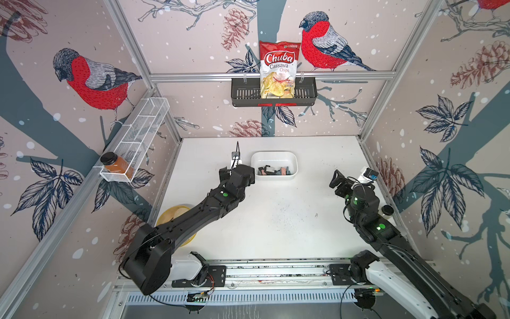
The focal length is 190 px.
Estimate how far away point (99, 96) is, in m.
0.685
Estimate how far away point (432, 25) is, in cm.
76.4
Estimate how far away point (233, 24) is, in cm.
81.3
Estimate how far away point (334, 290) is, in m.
0.720
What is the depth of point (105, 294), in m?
0.694
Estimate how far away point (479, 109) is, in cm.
60.2
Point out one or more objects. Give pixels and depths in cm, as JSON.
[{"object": "Chuba cassava chips bag", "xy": [278, 60], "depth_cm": 86.5}, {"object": "orange spice jar black lid", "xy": [112, 163], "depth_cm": 60.4}]
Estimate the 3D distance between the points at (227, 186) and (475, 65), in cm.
87.8
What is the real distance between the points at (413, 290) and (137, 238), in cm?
72.5
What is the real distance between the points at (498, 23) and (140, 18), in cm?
120.0
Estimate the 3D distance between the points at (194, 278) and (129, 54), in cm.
93.2
